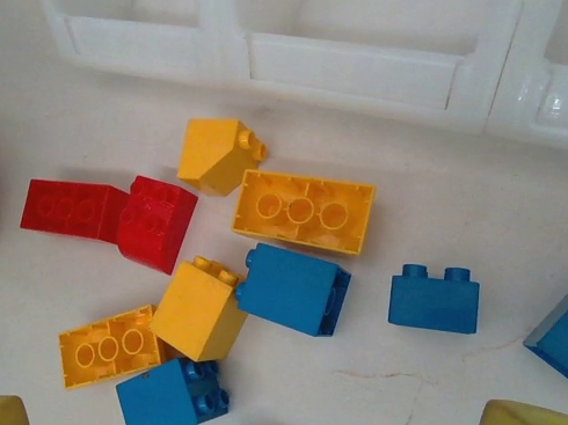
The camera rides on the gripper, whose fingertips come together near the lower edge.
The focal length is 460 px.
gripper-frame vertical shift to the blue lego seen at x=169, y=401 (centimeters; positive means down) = 8.2
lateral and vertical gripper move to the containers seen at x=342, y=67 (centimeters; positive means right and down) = (3.8, -5.8)
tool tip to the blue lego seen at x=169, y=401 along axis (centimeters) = 8.9
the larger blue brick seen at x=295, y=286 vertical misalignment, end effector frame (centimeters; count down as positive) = 2.7
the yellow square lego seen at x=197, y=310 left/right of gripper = left
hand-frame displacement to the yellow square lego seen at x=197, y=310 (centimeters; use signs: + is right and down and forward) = (-2.5, 4.5, 10.9)
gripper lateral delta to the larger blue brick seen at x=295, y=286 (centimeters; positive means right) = 1.8
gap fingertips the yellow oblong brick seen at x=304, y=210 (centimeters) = 13.4
